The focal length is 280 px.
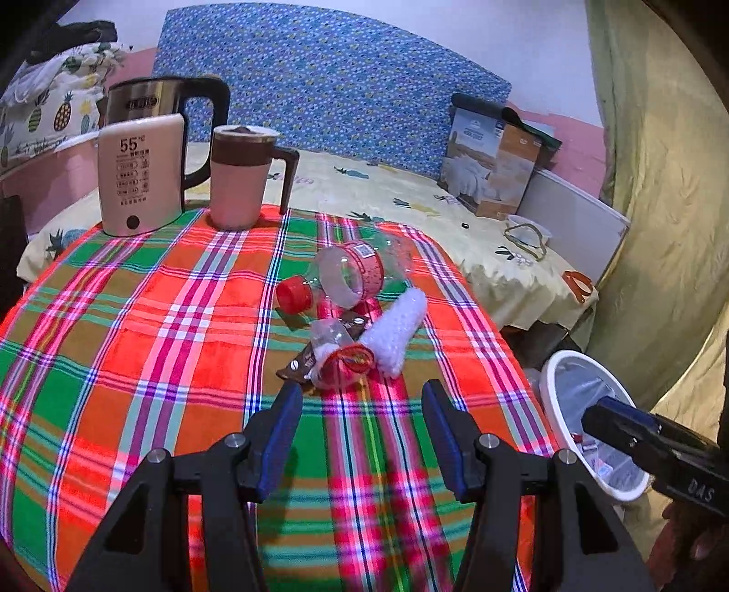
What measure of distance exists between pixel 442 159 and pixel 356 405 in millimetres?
1579

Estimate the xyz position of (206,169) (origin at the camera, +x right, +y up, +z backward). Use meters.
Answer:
(-0.226, 0.212, -0.327)

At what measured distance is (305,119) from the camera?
1094 mm

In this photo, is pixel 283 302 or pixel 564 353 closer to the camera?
pixel 283 302

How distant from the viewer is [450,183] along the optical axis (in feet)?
4.35

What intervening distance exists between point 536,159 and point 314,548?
1.57 meters

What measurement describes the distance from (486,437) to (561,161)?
160.4 cm

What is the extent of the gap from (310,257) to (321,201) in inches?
18.85

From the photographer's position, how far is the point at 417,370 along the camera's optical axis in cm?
22.9

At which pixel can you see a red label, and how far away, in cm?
(366,270), 23.9 cm

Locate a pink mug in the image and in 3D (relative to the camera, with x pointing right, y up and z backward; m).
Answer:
(241, 178), at (-0.145, 0.165, -0.292)

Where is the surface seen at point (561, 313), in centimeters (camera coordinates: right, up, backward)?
(70.6, 0.2, -80.7)

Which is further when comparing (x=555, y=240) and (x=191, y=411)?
(x=555, y=240)

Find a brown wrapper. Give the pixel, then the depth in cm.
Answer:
(303,362), 19.6 cm

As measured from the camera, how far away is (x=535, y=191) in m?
1.15

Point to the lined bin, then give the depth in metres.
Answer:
[551, 377], 0.262 metres

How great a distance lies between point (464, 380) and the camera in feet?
0.77

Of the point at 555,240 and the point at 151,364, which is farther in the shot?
the point at 555,240

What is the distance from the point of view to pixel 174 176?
0.29 m

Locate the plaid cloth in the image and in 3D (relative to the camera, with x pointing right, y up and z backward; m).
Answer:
(136, 318), at (-0.189, -0.004, -0.182)

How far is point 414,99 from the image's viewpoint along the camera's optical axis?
3.653 feet

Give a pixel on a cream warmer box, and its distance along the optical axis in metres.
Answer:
[141, 172], 0.235 metres

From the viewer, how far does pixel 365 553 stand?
111 millimetres
